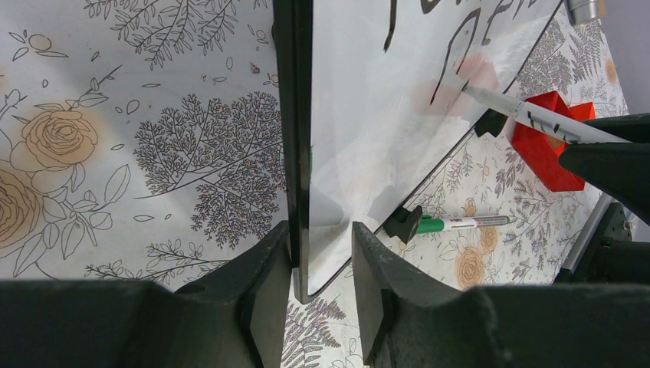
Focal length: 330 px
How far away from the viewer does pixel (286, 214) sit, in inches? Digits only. 8.2
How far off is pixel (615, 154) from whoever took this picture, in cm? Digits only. 13.6
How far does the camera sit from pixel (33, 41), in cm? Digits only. 14.8
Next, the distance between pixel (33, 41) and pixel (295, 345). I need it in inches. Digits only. 8.2
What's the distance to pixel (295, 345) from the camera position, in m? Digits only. 0.205
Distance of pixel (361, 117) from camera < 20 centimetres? yes
